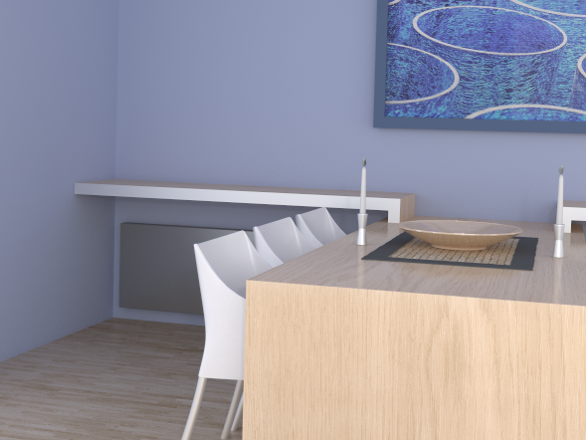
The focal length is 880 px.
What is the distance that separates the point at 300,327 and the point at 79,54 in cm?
284

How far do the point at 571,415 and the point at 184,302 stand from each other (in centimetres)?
313

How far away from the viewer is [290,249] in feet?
12.5

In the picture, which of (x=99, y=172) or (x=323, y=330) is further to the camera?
(x=99, y=172)

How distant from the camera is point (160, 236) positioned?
17.1 feet

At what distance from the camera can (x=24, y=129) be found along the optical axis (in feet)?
14.6

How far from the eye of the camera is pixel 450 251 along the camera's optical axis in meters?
3.38

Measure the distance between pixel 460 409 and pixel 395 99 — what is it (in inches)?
100

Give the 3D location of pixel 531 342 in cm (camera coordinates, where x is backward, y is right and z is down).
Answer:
(-241, 65, 34)

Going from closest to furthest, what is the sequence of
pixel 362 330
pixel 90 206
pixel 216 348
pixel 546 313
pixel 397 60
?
pixel 546 313
pixel 362 330
pixel 216 348
pixel 397 60
pixel 90 206

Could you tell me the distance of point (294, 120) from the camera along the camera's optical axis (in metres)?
4.99

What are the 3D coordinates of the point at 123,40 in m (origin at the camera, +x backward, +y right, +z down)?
(-5.26, -1.01, -1.07)

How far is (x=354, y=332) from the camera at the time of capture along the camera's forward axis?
256 cm

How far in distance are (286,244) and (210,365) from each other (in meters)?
1.00

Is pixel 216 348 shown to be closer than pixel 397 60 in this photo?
Yes

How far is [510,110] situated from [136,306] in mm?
2444

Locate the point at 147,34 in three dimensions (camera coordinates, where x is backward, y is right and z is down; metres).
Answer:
(-5.21, -0.86, -1.10)

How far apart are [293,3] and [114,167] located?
1.46m

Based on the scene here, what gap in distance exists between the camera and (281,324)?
2627 millimetres

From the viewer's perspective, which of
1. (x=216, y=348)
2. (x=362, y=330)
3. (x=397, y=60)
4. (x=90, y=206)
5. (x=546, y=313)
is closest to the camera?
(x=546, y=313)

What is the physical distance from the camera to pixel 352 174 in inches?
194

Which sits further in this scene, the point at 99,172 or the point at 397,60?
the point at 99,172

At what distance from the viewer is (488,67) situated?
4580mm
